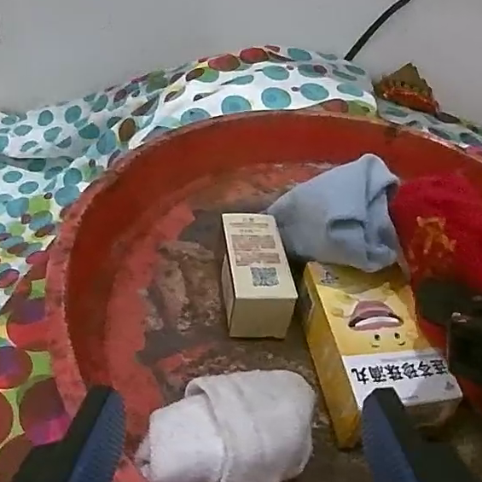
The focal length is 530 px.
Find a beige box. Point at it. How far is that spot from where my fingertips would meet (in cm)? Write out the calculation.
Where the fingertips would meet: at (239, 391), depth ≈ 13.1 cm
Beige box: at (257, 275), depth ≈ 24.4 cm
Forward = object depth - fingertip depth = 24.4 - 13.1 = 11.3 cm
Right of the fingertips ≈ 0.8 cm
Down from the fingertips ≈ -2.5 cm
Total distance = √(forward² + right² + down²) = √(11.3² + 0.8² + (-2.5)²) = 11.6 cm
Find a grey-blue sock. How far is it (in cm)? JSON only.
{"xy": [345, 222], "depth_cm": 22.5}
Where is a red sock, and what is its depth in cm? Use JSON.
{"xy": [464, 230], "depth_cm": 20.8}
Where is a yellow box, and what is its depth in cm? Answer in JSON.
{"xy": [366, 341], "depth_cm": 22.0}
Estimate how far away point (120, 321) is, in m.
0.249
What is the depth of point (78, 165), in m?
0.492
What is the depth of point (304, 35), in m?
0.497
